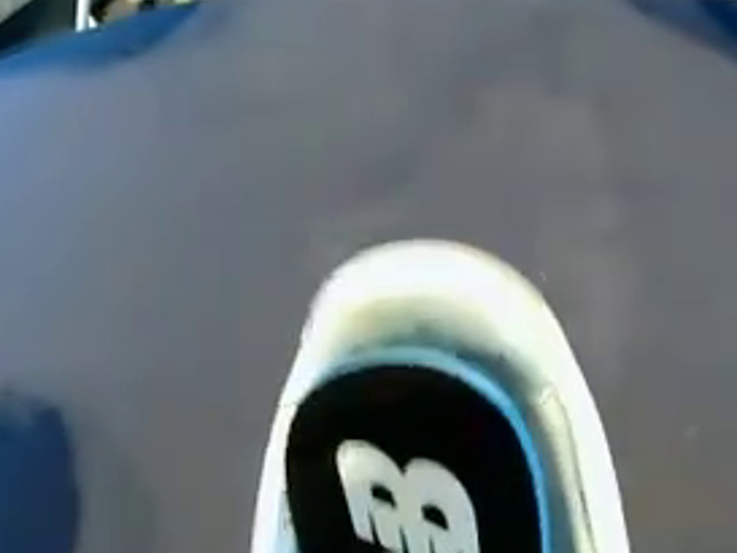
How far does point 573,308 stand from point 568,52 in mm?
161

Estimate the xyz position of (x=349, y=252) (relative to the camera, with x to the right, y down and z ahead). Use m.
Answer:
(-0.008, -0.011, 0.251)

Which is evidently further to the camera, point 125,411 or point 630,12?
point 630,12

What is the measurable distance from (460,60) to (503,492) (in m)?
0.25

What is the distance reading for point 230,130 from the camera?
301 millimetres

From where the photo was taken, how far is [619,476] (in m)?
0.19

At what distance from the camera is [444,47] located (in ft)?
1.00

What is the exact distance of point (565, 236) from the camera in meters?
0.24

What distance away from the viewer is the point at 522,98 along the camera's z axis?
0.28 metres

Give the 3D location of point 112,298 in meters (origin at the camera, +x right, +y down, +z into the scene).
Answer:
(-0.128, 0.006, 0.265)

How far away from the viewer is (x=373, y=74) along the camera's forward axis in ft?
1.00

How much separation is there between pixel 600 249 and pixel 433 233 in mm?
73

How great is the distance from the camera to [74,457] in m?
0.23

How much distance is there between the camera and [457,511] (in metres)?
0.11

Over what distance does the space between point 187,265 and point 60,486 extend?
0.394ft

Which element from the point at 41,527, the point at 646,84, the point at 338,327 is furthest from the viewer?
the point at 646,84

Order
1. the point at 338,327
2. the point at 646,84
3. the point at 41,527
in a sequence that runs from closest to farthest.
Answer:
the point at 338,327
the point at 41,527
the point at 646,84

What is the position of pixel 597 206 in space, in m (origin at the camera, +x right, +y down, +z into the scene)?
(0.102, -0.034, 0.242)

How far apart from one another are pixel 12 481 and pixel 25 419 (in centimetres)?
3.2

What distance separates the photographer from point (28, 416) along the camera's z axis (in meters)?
0.24

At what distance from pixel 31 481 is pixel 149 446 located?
7.4cm

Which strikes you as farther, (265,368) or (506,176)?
(506,176)

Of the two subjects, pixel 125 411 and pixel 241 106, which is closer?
pixel 125 411
